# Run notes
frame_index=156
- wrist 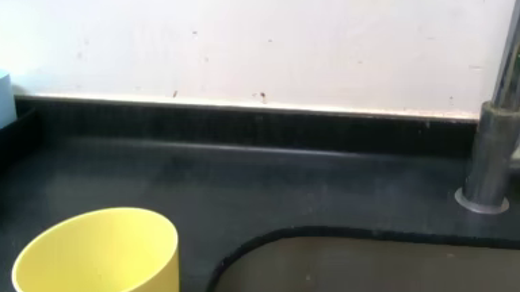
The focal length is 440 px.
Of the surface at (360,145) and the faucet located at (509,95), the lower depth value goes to the faucet located at (509,95).
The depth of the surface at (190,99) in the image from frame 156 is 52.2 cm.
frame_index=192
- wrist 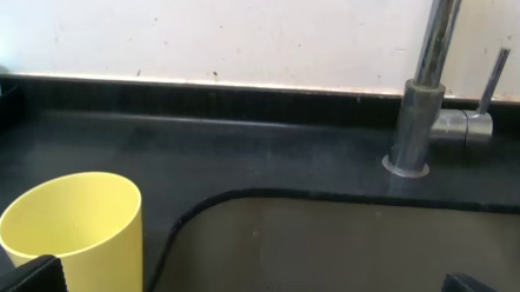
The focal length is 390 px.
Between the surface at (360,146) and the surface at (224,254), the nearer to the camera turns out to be the surface at (224,254).
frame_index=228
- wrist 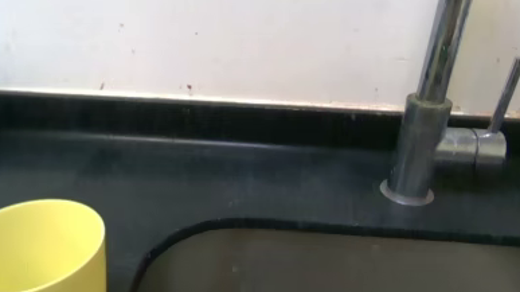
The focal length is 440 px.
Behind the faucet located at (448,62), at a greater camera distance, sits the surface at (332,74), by 11.1 cm.
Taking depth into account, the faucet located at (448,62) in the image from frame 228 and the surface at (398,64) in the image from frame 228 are 10.5 cm apart.
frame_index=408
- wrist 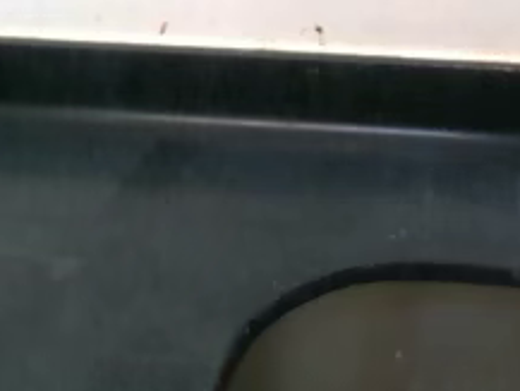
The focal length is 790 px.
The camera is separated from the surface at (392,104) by 48.6 cm.
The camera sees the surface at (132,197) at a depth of 44.8 cm.
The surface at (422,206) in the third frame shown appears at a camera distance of 39.9 cm.
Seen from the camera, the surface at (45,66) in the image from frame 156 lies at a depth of 54.2 cm.
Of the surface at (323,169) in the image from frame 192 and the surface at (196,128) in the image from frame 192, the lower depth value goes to the surface at (323,169) in the image from frame 192.
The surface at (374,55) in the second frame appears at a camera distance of 46.8 cm.
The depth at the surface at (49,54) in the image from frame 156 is 53.4 cm.
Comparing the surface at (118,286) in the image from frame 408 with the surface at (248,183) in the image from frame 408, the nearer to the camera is the surface at (118,286) in the image from frame 408.
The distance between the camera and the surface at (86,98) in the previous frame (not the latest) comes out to 48.7 cm.
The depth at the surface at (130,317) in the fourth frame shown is 36.2 cm.
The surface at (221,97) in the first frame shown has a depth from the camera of 51.5 cm.
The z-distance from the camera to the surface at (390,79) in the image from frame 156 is 46.9 cm.
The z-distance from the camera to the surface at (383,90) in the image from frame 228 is 49.1 cm.
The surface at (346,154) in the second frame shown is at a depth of 43.5 cm.
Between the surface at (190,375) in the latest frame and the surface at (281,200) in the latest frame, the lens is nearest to the surface at (190,375) in the latest frame.
